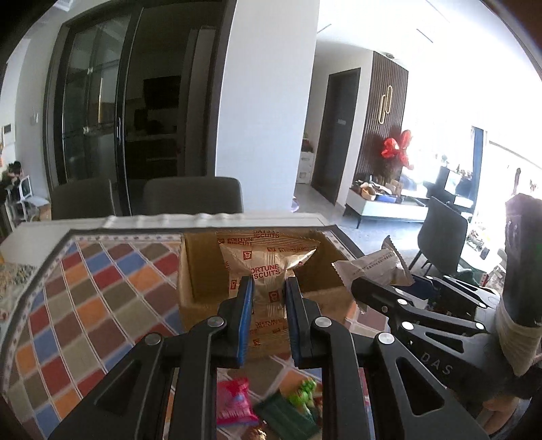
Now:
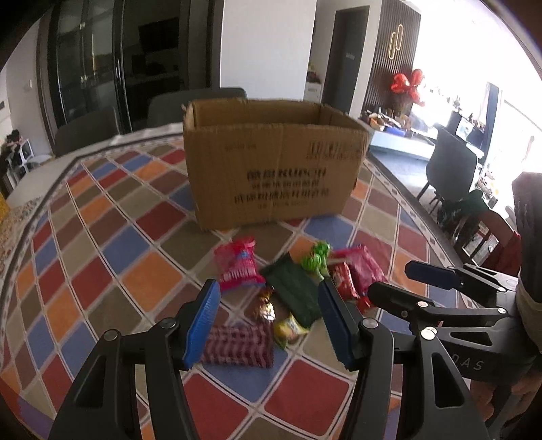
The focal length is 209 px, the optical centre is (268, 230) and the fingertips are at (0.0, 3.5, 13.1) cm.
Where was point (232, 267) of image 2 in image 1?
[229, 407]
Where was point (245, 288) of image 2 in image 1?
[241, 424]
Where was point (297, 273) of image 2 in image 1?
[286, 409]
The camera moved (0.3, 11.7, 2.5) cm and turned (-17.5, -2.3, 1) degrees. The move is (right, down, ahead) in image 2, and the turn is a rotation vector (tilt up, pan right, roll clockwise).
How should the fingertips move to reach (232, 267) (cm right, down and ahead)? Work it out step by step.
Match in image 1: (229, 407)
Lens distortion: too large to triangulate
Depth by eye ≈ 22.2 cm
Right of the camera = (x - centre x) × depth / focal length = (232 - 268) × 22.2 / 209 = -3.8 cm
Down from the camera = (y - centre y) × depth / focal length = (267 - 230) × 22.2 / 209 = 3.9 cm
Offset = (right, down, depth) - fingertips = (-3.8, 3.9, 22.2) - (0.0, 3.5, 13.1) = (-3.8, 0.4, 9.1) cm
Between the fingers? no
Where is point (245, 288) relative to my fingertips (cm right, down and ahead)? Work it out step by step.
Match in image 1: (241, 424)
Lens distortion: too large to triangulate
Depth by eye ≈ 23.5 cm
Right of the camera ≈ -2.7 cm
Down from the camera ≈ 6.7 cm
Offset = (right, down, depth) - fingertips = (-2.7, 6.7, 23.5) - (0.0, 3.5, 13.1) = (-2.7, 3.2, 10.4) cm
Between the fingers? no
